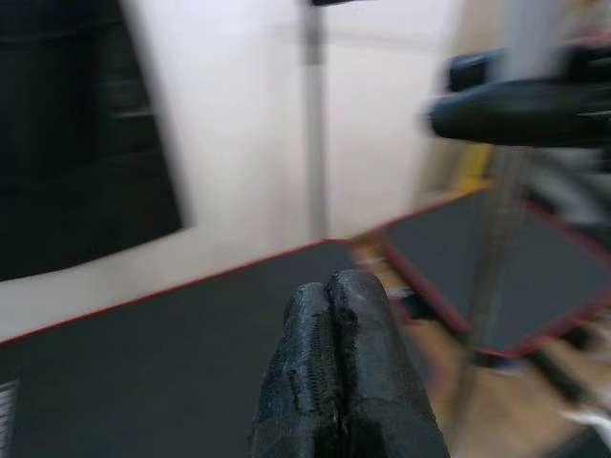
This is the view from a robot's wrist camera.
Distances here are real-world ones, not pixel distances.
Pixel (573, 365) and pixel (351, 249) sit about 69 cm from each other.
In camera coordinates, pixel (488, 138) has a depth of 15 cm.
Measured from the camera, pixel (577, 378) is 91 cm away.
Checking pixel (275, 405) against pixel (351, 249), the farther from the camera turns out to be pixel (351, 249).
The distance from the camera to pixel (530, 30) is 13 cm.
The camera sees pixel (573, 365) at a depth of 93 cm.
